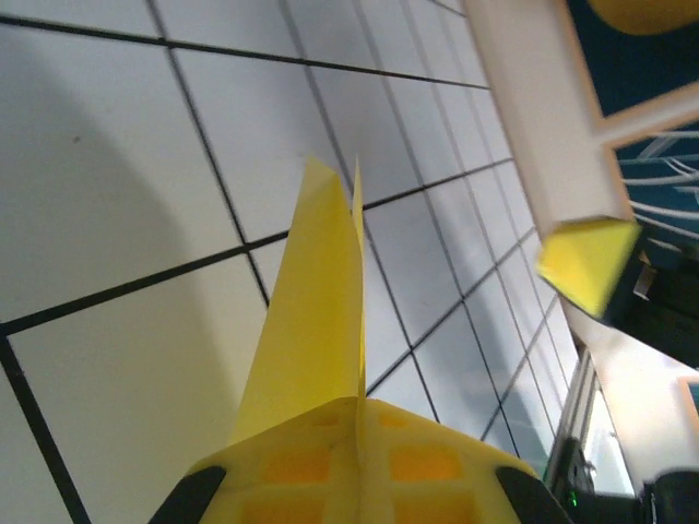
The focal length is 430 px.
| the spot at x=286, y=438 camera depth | 0.073 m |
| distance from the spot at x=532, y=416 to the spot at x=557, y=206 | 0.334 m |
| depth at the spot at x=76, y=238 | 0.148 m |
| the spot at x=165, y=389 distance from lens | 0.160 m |
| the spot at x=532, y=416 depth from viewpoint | 0.428 m |
